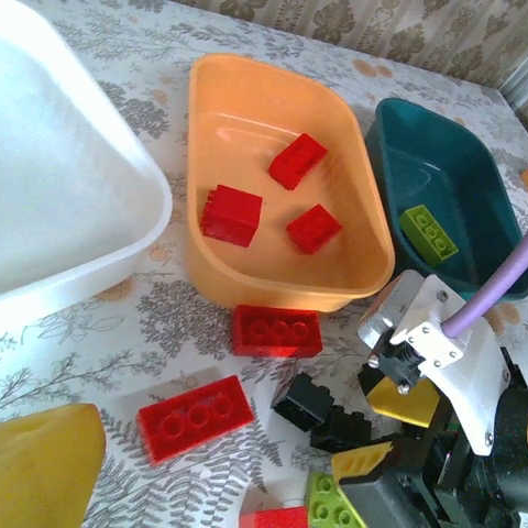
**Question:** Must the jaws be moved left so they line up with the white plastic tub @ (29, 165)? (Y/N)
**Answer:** Y

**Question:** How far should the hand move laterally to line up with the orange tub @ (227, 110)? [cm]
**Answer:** 8.4cm left

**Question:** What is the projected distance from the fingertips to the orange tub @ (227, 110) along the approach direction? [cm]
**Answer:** 38.3cm

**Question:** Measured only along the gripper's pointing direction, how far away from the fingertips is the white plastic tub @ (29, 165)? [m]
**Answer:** 0.247m

